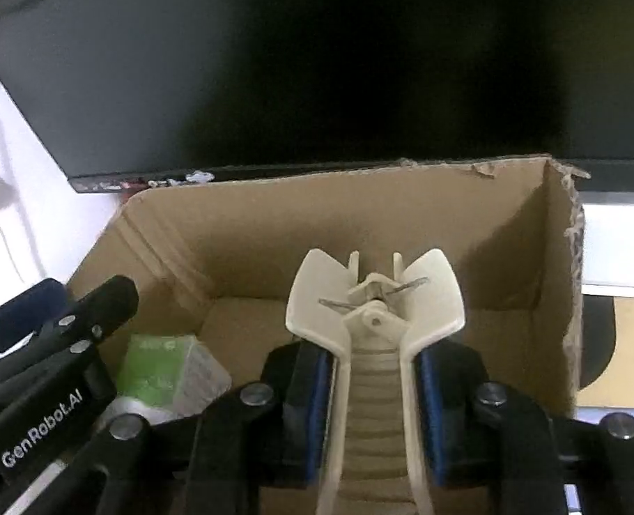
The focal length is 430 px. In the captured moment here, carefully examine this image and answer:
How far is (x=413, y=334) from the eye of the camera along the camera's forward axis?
4.06 inches

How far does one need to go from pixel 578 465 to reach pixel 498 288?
0.496ft

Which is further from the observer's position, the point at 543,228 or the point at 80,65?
the point at 80,65

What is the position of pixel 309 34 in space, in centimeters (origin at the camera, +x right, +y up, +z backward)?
(-0.5, 8.4, -14.8)

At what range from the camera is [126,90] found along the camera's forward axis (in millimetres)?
212

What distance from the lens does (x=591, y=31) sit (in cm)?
10.4

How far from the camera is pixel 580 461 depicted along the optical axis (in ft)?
0.21

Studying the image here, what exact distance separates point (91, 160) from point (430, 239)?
9.83 inches

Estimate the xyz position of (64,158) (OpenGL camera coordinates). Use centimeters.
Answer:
(-21.1, 7.3, -30.4)

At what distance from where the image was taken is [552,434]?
66 millimetres

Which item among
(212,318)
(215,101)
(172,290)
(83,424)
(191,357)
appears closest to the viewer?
(83,424)

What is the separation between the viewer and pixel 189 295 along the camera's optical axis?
287mm

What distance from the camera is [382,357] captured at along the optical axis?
0.11 meters

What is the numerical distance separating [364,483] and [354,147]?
0.14m

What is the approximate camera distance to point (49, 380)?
0.331 ft

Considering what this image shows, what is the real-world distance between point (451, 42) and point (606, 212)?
0.384 ft

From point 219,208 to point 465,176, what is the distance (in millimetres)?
130

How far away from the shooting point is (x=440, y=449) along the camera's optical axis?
73 mm

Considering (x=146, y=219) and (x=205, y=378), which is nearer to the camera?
(x=205, y=378)

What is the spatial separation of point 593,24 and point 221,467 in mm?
156

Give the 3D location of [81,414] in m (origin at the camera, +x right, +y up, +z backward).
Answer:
(-0.069, -0.047, -0.105)

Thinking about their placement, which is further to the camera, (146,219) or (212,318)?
(212,318)

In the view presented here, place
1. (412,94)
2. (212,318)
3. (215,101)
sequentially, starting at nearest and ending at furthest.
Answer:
(412,94), (215,101), (212,318)
